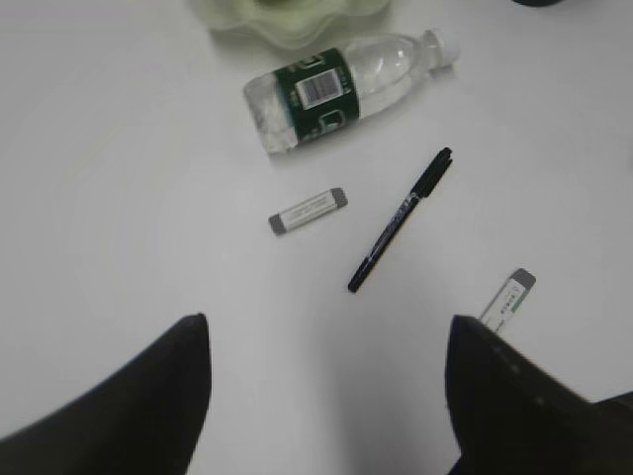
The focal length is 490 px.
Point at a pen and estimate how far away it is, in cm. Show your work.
Pixel: (440, 163)
Endpoints: (349, 289), (451, 150)
Size in the image = sqrt((451 - 349)**2 + (289 - 150)**2) = 172 px
Physical size ~ 14.0 cm
Distance = focal length * physical size / size in the image = 490 * 14.0 / 172 = 39.9 cm
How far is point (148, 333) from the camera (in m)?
0.383
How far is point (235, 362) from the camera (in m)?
0.377
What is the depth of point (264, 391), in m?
0.373
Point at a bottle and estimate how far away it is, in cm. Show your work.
Pixel: (311, 98)
Endpoints: (254, 121), (455, 41)
Size in the image = sqrt((455 - 254)**2 + (121 - 41)**2) = 216 px
Physical size ~ 17.2 cm
Distance = focal length * physical size / size in the image = 490 * 17.2 / 216 = 39.0 cm
